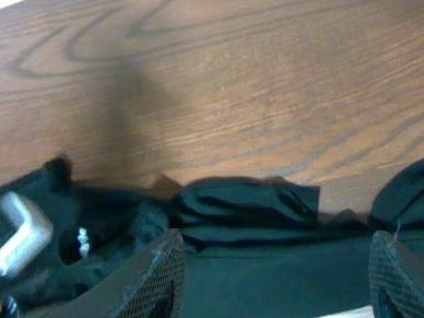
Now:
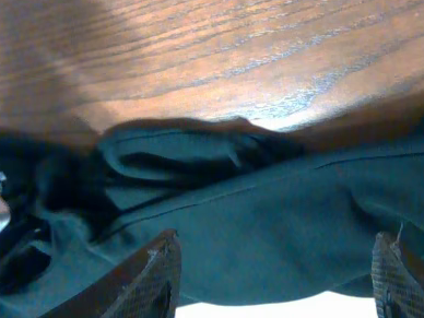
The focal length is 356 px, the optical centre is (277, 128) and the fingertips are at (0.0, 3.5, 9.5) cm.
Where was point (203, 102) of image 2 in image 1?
[241, 167]
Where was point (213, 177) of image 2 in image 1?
[259, 215]
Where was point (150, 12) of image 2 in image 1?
[213, 115]
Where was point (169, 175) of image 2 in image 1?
[228, 212]
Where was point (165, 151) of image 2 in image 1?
[227, 198]
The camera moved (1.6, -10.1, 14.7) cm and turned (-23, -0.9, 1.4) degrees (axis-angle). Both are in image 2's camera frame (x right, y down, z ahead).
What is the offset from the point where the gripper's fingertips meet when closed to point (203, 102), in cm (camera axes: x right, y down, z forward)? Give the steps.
Match in image 1: (241, 167)
Lens distortion: small
Without the rotation = (241, 167) rotated by (23, 0.9, -1.4) degrees = (245, 22)
Shift in y = 22 − 102 = -80 px
Pixels from centre = 22 − 128 = -106 px
Depth = (focal length × move down − pixels from centre × move ahead) ÷ shift = (356 × (-10.1) − (-106) × 14.7) ÷ (-80) = (-3595.6 − (-1558.2)) ÷ (-80) = -2037.4 ÷ (-80) = 25.5 cm
Right of the camera = (x − centre x) × depth ÷ focal length = (203 − 277) × 25.5 ÷ 356 = -5.3 cm
Down from the camera = (y − centre y) × depth ÷ focal length = (102 − 128) × 25.5 ÷ 356 = -1.9 cm
From the fingertips = (right, down, depth) − fingertips = (-5.3, -1.9, 25.5) − (0.0, 3.5, 9.5) = (-5.3, -5.4, 16.0) cm
If I closed now, would that point be between the fingertips? no
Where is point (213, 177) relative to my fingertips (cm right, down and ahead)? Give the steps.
Match in image 1: (259, 215)
Lens distortion: small
Without the rotation = (259, 215) rotated by (23, 0.9, -1.4) degrees = (265, 70)
Shift in y = 70 − 177 = -107 px
Pixels from centre = 70 − 128 = -58 px
Depth = (focal length × move down − pixels from centre × move ahead) ÷ shift = (356 × (-10.1) − (-58) × 14.7) ÷ (-107) = (-3595.6 − (-852.6)) ÷ (-107) = -2743 ÷ (-107) = 25.6 cm
Right of the camera = (x − centre x) × depth ÷ focal length = (213 − 277) × 25.6 ÷ 356 = -4.6 cm
Down from the camera = (y − centre y) × depth ÷ focal length = (177 − 128) × 25.6 ÷ 356 = 3.5 cm
From the fingertips = (right, down, depth) − fingertips = (-4.6, 3.5, 25.6) − (0.0, 3.5, 9.5) = (-4.6, 0.0, 16.1) cm
If I closed now, would that point be between the fingertips? no
